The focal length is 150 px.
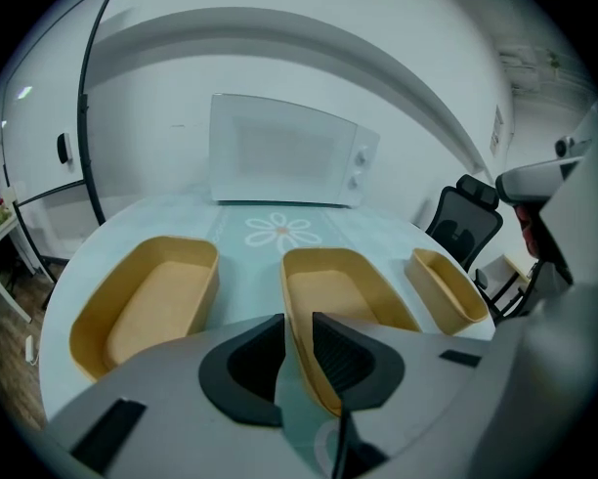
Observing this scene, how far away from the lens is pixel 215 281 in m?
0.143

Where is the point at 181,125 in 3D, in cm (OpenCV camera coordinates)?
(-52.4, -51.4, 45.3)

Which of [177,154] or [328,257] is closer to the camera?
[328,257]

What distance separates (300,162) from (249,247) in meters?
0.248

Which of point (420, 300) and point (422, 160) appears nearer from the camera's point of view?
point (420, 300)

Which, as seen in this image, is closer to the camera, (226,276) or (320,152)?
(226,276)

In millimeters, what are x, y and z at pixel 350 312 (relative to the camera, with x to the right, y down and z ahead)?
(61, 87, 160)

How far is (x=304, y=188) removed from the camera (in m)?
0.389

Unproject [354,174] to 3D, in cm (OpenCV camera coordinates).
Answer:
(16.6, -19.5, 40.8)

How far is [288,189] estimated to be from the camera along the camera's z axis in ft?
1.237

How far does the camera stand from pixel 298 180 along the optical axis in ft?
1.215

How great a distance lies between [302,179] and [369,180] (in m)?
0.677

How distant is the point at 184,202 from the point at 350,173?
0.476m

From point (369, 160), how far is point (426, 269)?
1.153 feet

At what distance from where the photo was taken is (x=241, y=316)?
5.47 inches

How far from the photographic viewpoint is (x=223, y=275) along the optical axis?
17.8 cm

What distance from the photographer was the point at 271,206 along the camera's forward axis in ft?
1.272

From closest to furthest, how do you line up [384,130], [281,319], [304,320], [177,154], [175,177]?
1. [281,319]
2. [304,320]
3. [177,154]
4. [175,177]
5. [384,130]

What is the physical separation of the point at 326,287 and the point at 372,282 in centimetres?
5.8

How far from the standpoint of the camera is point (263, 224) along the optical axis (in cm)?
30.4

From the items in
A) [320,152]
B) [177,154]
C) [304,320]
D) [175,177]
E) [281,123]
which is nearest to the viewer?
[304,320]

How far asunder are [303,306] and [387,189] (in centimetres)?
105.5

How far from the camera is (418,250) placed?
0.793 ft
